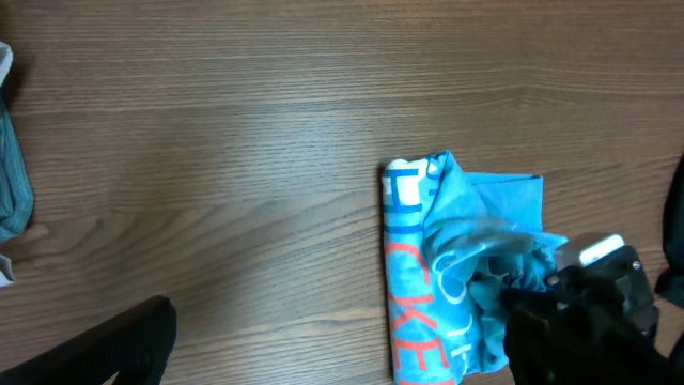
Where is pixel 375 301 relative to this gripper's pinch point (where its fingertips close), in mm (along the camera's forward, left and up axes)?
(269, -35, -79)

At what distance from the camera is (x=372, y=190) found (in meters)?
0.36

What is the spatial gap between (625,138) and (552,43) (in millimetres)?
168

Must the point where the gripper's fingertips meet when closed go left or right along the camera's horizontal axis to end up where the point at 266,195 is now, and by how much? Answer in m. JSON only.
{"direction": "left", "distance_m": 0.072}

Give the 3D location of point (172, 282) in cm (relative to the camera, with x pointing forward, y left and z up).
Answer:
(31.0, 15.4, -8.0)

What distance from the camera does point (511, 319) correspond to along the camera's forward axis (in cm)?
9.3

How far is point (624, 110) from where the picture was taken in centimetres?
45.2

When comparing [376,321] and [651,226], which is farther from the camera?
[651,226]

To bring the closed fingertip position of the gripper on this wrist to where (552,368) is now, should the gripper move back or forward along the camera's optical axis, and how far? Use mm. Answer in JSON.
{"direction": "back", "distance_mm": 19}

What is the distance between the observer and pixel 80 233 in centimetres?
28.9

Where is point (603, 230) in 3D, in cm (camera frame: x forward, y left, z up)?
(44.9, -34.0, -4.8)

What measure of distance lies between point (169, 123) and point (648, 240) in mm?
610

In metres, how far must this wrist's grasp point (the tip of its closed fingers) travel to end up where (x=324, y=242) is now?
0.25

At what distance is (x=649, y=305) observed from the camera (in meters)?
0.25

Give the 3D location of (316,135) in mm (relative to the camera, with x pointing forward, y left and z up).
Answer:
(341, 26, 57)

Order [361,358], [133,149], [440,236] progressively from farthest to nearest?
[361,358]
[440,236]
[133,149]

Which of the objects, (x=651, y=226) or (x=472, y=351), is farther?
(x=651, y=226)

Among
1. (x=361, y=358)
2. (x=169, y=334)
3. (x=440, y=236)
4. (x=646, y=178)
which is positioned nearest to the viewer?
(x=169, y=334)

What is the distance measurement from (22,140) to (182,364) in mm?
230

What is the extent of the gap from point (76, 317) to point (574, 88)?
0.58 m

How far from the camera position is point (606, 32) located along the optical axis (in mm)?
438

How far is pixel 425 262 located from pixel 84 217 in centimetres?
30.5

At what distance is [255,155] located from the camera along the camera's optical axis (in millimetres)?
326

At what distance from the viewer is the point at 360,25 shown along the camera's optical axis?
0.35 metres

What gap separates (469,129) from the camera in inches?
15.27

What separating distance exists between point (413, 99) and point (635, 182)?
1.126ft

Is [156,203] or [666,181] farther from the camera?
[666,181]
